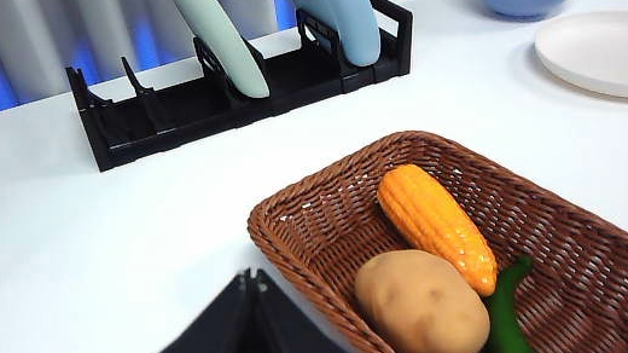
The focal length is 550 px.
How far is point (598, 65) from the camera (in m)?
0.645
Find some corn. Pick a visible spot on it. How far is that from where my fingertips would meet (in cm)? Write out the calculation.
Where the fingertips would meet: pixel (251, 288), depth ≈ 13.3 cm
Corn: pixel (436, 226), depth ≈ 39.9 cm
Forward = object depth − fingertip depth = 39.9 − 13.3 = 26.6 cm
Right of the fingertips ≈ 13.4 cm
Down from the fingertips ≈ 0.9 cm
Straight-line distance = √(forward² + right² + down²) = √(26.6² + 13.4² + 0.9²) = 29.8 cm
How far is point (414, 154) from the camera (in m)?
0.478
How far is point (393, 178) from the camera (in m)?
0.448
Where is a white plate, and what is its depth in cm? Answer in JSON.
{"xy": [587, 50], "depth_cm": 67.8}
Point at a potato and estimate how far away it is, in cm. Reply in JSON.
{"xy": [423, 310], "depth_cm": 33.2}
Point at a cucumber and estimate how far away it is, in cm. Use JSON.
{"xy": [509, 335], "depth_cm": 34.8}
